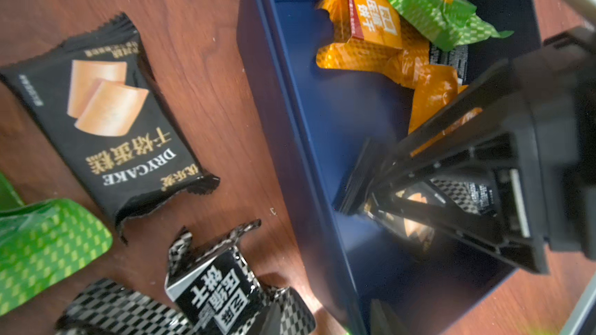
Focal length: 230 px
Say left or right: where is the gripper relative to the black packet at (88, 92) in the picture?
right

The storage box at (321, 109) is where the black packet at (88, 92) needs to go. Does it have to move closer to the camera or farther from the camera?
farther

Going by the photo, to move the black packet at (88, 92) to where the green packet at (436, 10) is, would you go right or left?
right

Seen from the camera, does the black packet at (88, 92) appear farther or closer than the green packet at (436, 10)?
closer

Which horizontal direction in the frame leads the green packet at (436, 10) to the storage box at (321, 109)?
left

Considering only the image's vertical axis, to reach the green packet at (436, 10), which way does the storage box at (321, 109) need to move?
up

